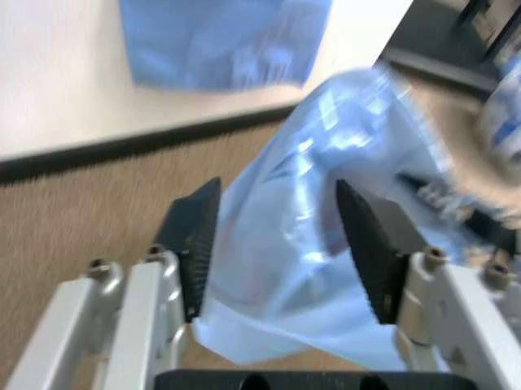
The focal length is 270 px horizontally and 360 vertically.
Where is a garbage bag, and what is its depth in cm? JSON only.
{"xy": [185, 44], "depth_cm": 41.5}
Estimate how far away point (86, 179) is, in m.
0.524
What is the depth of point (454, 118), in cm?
101.6
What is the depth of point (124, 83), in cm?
44.8
